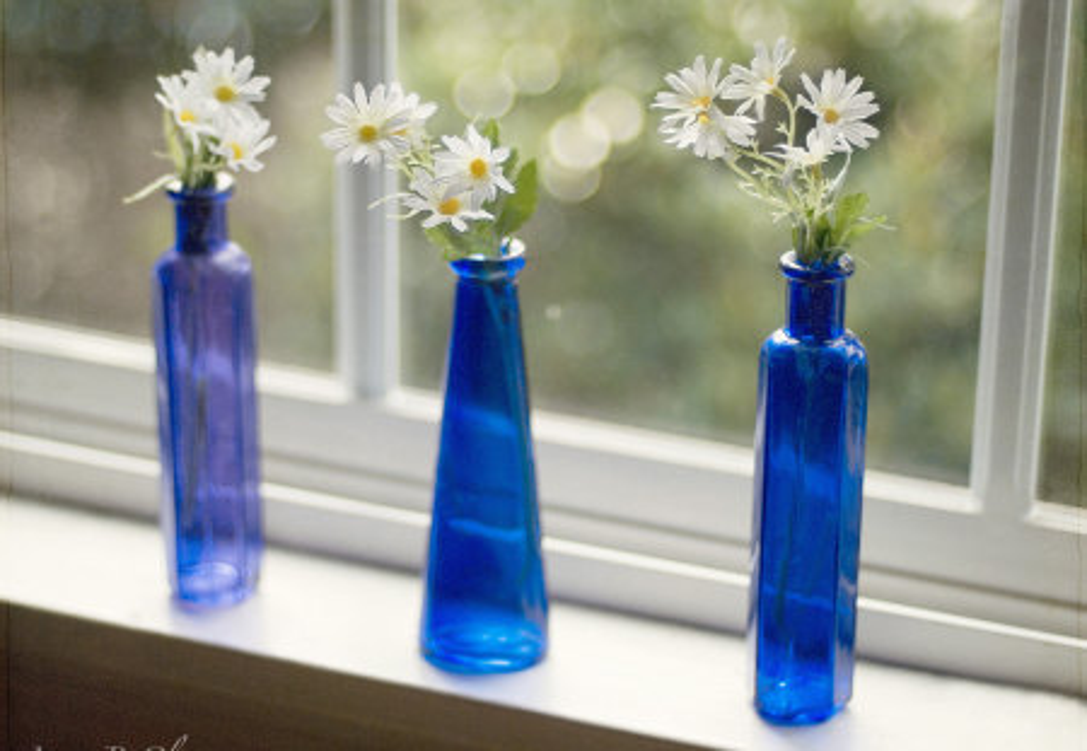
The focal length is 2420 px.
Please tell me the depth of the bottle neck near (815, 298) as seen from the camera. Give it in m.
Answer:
0.983 m.
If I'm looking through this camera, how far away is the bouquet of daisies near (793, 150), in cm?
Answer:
97.1 cm.
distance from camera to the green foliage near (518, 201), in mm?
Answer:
1030 mm.
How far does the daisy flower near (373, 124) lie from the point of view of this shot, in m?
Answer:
1.013 m.
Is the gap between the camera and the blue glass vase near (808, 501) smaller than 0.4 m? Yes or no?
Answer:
No.
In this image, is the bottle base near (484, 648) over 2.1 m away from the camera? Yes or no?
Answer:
No.
